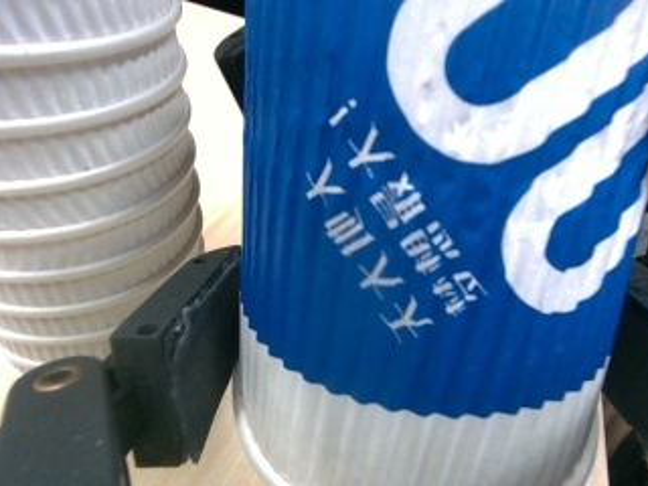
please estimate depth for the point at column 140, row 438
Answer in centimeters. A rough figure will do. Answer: 7 centimeters.
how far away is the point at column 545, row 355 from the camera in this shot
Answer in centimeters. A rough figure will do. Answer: 5 centimeters.
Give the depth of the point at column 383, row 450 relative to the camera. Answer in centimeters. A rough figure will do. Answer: 6 centimeters.
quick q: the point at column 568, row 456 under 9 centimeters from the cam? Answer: Yes.
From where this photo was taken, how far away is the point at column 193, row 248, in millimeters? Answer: 164 millimeters.
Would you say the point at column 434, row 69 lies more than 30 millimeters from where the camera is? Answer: Yes.
